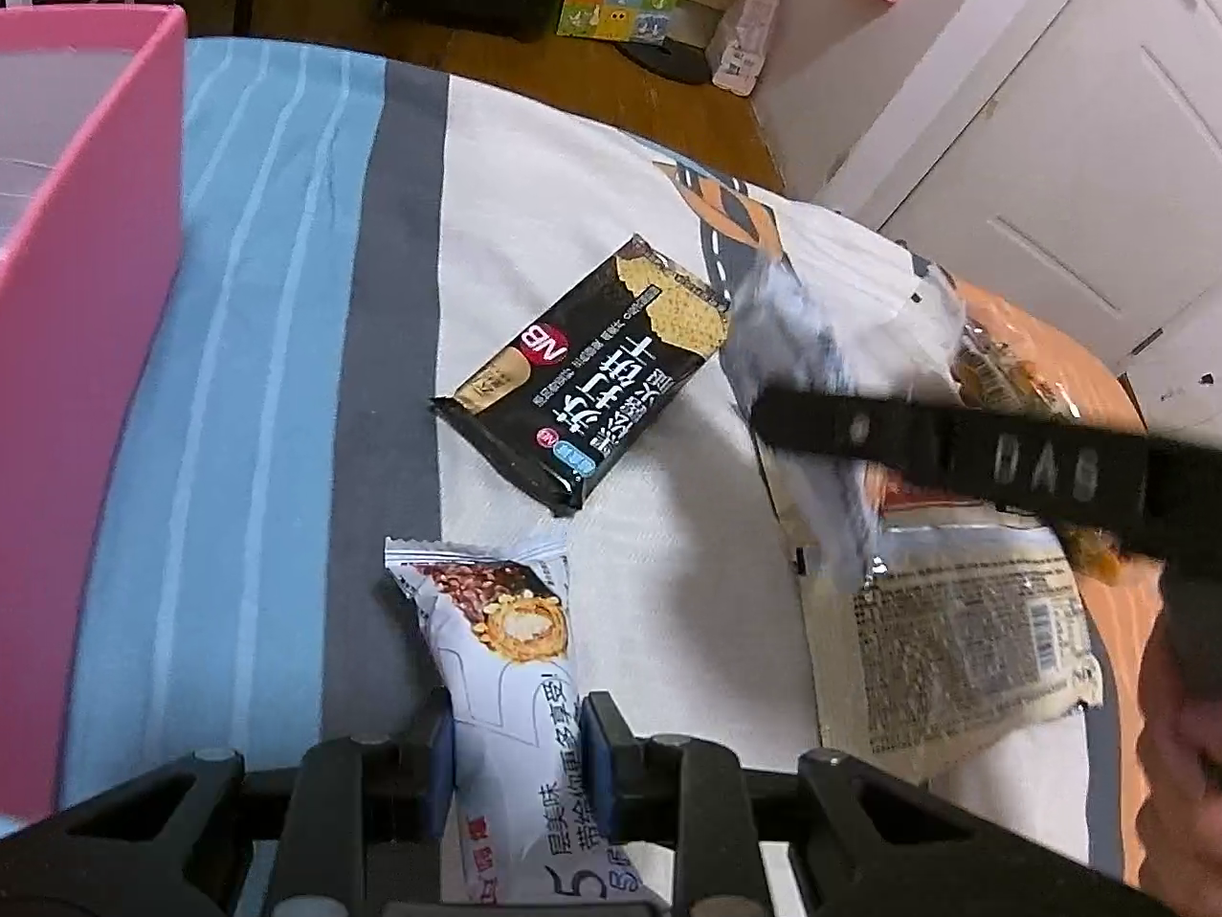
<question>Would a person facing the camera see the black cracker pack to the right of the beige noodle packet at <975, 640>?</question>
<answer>yes</answer>
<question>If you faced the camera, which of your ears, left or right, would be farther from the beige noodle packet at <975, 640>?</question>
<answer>right</answer>
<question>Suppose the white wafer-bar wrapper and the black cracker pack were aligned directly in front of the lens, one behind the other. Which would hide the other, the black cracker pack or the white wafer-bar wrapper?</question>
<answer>the white wafer-bar wrapper</answer>
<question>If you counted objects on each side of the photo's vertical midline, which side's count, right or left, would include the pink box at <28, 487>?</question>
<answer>left</answer>
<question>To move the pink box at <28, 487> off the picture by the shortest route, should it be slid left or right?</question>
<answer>left</answer>
